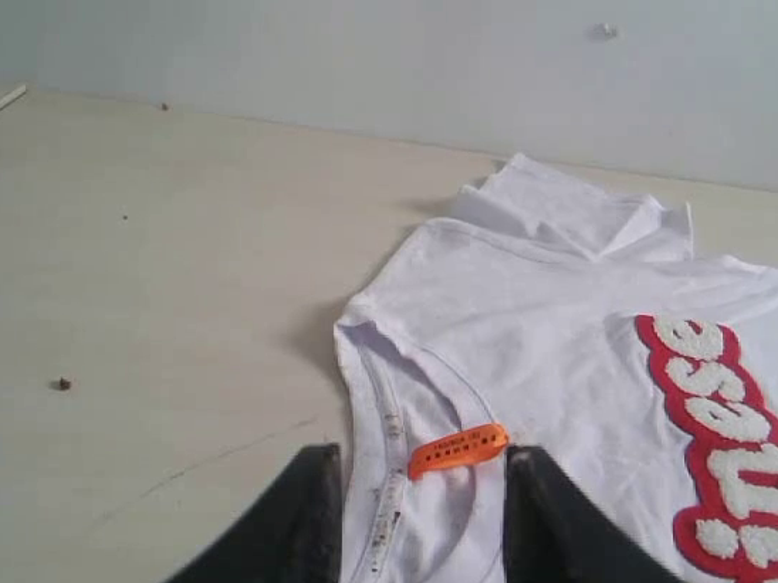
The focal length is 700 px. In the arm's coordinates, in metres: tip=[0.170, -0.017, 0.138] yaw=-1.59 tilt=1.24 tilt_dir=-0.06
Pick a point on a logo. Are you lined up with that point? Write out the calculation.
Logo: pixel (757, 468)
Spot straight below the gripper: below the image
Gap right in the image ≈ 0.200 m
Gap up in the image ≈ 0.161 m
Image right, in the arm's axes = (cos(yaw), sin(yaw)) = (cos(-1.59), sin(-1.59)) = (-0.019, -1.000)
Image up, in the arm's axes = (-sin(yaw), cos(yaw)) = (1.000, -0.019)
Move = gap right · image right + gap up · image up = 0.200 · (-0.019, -1.000) + 0.161 · (1.000, -0.019) = (0.157, -0.203) m
New position = tip + move = (0.170, -0.017) + (0.157, -0.203) = (0.327, -0.220) m
Distance to move = √(0.157² + (-0.203)²) = 0.257 m
Lined up (within 0.02 m)? 0.257 ≥ 0.02, so no
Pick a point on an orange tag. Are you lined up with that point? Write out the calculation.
Orange tag: pixel (459, 450)
Spot straight below the gripper: below the image
Gap right in the image ≈ 0.038 m
Gap up in the image ≈ 0.145 m
Image right, in the arm's axes = (cos(yaw), sin(yaw)) = (cos(-1.59), sin(-1.59)) = (-0.019, -1.000)
Image up, in the arm's axes = (-sin(yaw), cos(yaw)) = (1.000, -0.019)
Move = gap right · image right + gap up · image up = 0.038 · (-0.019, -1.000) + 0.145 · (1.000, -0.019) = (0.144, -0.041) m
New position = tip + move = (0.170, -0.017) + (0.144, -0.041) = (0.314, -0.058) m
Distance to move = √(0.144² + (-0.041)²) = 0.150 m
Lined up (within 0.02 m)? 0.150 ≥ 0.02, so no
